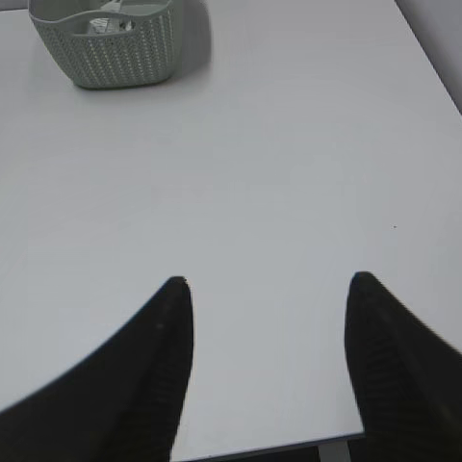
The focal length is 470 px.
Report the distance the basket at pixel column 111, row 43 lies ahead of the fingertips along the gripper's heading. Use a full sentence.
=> The forward distance from the fingertips along the gripper's pointing direction to the basket is 40.6 cm.
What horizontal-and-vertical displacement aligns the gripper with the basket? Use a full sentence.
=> The in-plane displacement between the gripper axis and the basket amounts to 15.2 cm to the left and 3.1 cm up.
